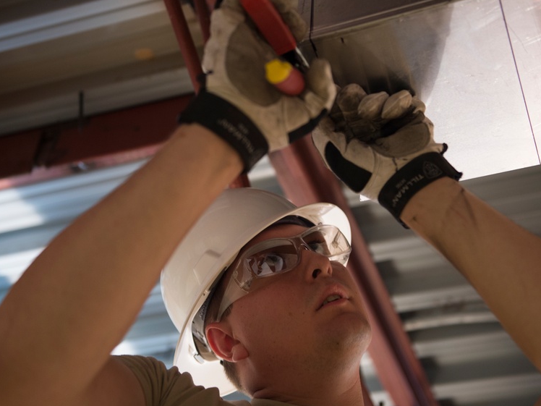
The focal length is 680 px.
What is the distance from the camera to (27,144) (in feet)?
11.6

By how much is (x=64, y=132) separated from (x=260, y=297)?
1.90 meters

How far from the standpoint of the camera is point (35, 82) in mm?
3538

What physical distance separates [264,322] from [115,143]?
1.68 m

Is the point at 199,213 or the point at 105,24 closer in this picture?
the point at 199,213

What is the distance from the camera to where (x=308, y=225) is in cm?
251

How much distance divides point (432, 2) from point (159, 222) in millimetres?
829

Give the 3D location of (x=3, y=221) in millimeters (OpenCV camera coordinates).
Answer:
(-1502, 106, 3834)

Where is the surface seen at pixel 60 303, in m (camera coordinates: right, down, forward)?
(-0.39, 0.19, 1.26)

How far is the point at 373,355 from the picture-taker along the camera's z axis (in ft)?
14.1

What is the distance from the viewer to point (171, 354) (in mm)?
4569

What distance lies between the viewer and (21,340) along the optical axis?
124 cm

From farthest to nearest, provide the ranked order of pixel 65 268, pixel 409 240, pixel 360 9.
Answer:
pixel 409 240
pixel 360 9
pixel 65 268

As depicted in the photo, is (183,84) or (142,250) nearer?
(142,250)

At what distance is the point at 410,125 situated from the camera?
1783 mm

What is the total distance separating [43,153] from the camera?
3483mm

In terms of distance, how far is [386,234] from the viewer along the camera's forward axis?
13.1ft

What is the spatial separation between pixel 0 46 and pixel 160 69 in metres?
0.77

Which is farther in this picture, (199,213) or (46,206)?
(46,206)

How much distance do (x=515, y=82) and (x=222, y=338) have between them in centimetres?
119

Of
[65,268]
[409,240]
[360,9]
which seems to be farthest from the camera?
[409,240]

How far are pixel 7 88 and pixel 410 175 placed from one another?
2.56 meters

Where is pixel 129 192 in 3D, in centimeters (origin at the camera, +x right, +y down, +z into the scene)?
(-28, -2, 135)
